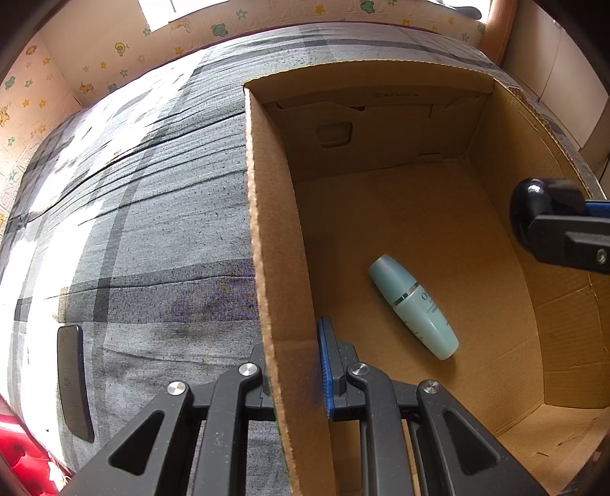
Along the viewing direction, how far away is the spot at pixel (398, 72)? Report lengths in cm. 11.5
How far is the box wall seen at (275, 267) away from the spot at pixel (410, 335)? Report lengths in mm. 125
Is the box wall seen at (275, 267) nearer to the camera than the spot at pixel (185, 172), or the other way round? box wall seen at (275, 267)
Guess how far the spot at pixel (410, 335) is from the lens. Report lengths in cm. 15.3
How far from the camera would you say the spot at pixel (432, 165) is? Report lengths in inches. 7.9
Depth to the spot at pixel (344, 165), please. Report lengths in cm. 20.1
